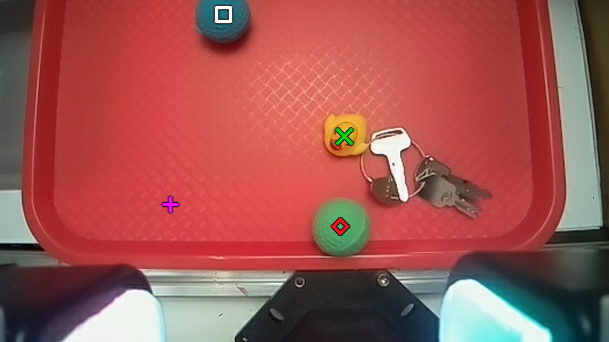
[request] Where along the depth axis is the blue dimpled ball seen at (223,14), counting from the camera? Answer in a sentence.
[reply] It's roughly 10.8 in from the lens.
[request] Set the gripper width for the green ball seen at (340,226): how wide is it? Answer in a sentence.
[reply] My estimate is 1.6 in.
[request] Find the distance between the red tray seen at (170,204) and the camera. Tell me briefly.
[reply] Close to 11.6 in.
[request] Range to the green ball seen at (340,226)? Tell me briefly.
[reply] Estimated at 10.2 in.
